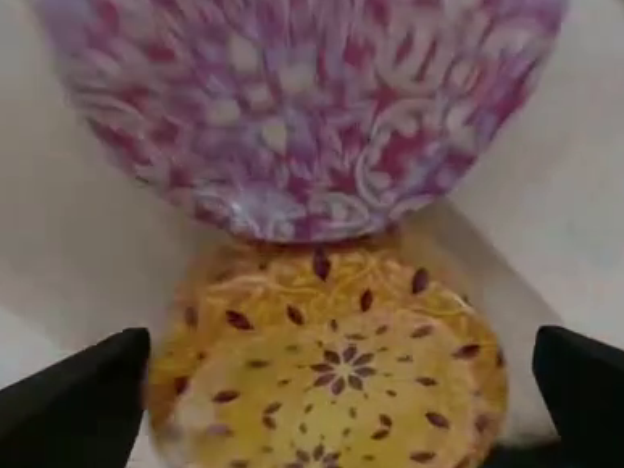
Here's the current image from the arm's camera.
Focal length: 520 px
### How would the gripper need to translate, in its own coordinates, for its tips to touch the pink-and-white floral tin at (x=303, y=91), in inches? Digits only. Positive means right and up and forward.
[+0, +2, -1]

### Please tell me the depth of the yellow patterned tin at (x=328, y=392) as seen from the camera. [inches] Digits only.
3

